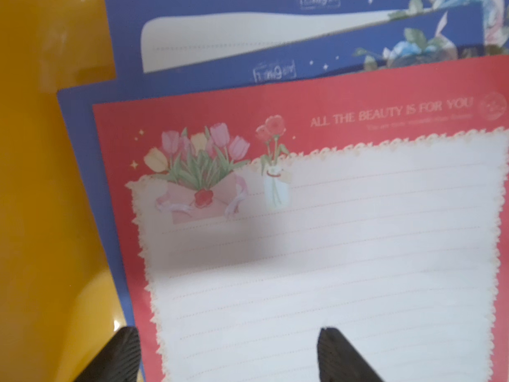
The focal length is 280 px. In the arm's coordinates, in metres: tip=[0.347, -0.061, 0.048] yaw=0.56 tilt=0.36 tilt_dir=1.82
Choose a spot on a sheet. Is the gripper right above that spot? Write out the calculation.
Sheet: at (286, 245)
Spot straight below the gripper: (218, 295)
Error right in the picture ≈ 0.030 m
Error up in the picture ≈ 0.020 m
Picture right, in the arm's axes = (cos(yaw), sin(yaw)) = (cos(0.56), sin(0.56)) = (0.847, 0.531)
Picture up, in the arm's axes = (-sin(yaw), cos(yaw)) = (-0.531, 0.847)
Move = error right × picture right + error up × picture up = 0.030 × (0.847, 0.531) + 0.020 × (-0.531, 0.847) = (0.015, 0.033) m
Target = tip + move = (0.347, -0.061) + (0.015, 0.033) = (0.362, -0.028) m
Length of the move = √(0.015² + 0.033²) = 0.036 m
Lined up (within 0.02 m)? 0.036 ≥ 0.02, so no
